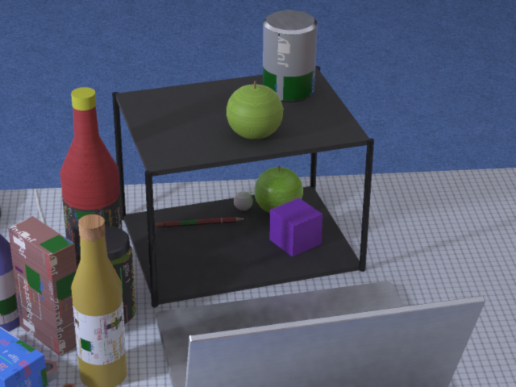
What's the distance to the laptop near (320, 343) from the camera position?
4.5 ft
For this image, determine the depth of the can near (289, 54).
5.5 ft
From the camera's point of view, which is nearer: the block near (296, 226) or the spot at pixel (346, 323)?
the spot at pixel (346, 323)
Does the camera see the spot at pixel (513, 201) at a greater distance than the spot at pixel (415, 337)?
yes
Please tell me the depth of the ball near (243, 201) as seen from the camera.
6.1 ft
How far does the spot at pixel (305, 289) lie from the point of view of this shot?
5.6 ft
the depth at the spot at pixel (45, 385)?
4.9 ft
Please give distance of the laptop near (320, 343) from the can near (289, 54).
1.6 ft
